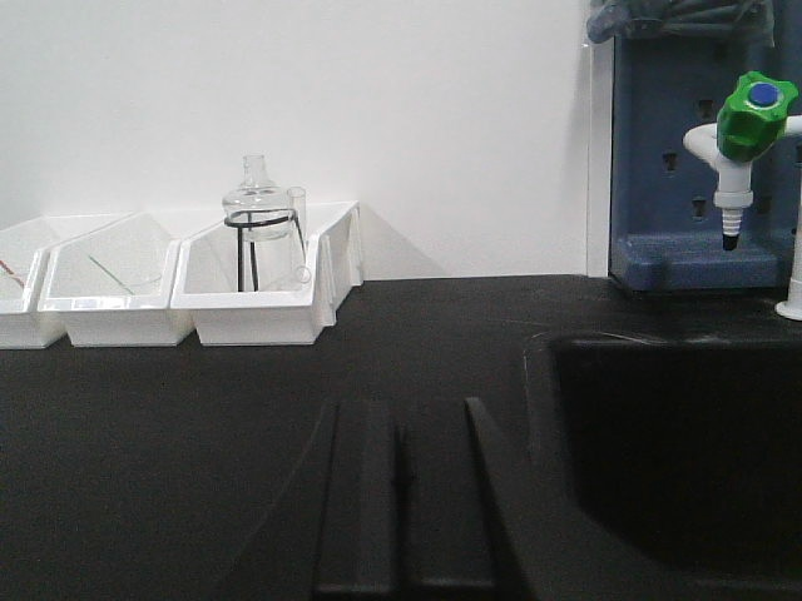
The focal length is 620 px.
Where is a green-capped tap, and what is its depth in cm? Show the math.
Pixel: (753, 115)
Opposite edges: (735, 161), (769, 78)
Span in the image = √((769 − 735)² + (161 − 78)²) = 90 px
True span ≈ 5.7 cm
Distance from the camera = focal length × true span / span in the image = 620 × 5.7 / 90 = 39.3 cm
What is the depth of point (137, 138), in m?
0.837
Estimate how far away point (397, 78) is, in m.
0.760
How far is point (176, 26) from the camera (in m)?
0.780
